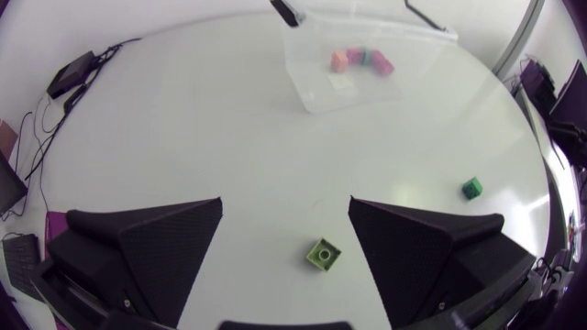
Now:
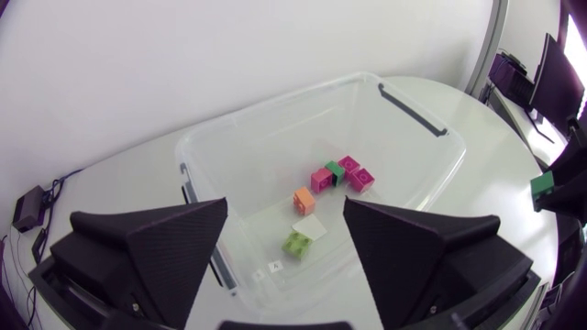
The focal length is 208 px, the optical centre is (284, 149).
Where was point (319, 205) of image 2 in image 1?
[349, 70]
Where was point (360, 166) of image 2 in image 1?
[385, 58]
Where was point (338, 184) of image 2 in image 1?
[365, 64]
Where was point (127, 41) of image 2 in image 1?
out of view
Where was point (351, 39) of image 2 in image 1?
out of view
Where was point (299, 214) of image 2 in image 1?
[334, 69]
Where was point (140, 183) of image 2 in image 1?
[204, 40]
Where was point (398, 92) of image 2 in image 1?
[417, 6]
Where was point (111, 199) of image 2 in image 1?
[172, 50]
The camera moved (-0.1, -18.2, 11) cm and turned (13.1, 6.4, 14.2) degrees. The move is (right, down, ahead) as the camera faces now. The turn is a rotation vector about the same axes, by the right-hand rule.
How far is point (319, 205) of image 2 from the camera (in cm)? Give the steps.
Match in image 1: (349, 70)
Lens distortion: too large to triangulate
Depth ≈ 33.0 cm
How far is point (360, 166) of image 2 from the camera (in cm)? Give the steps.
Match in image 1: (385, 58)
Lens distortion: too large to triangulate
Depth ≈ 36.1 cm
